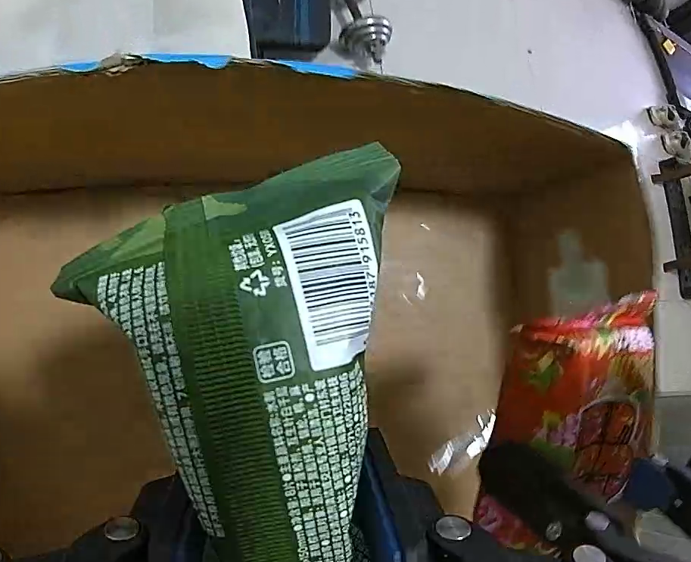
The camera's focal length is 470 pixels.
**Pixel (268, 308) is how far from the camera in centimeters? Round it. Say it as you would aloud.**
Seven centimetres.

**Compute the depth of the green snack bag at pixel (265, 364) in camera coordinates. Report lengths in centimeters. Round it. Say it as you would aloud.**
Seven centimetres.

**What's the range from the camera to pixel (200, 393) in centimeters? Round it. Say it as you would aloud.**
Seven centimetres.

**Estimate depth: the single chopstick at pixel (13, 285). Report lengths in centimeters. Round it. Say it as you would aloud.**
Not in frame.

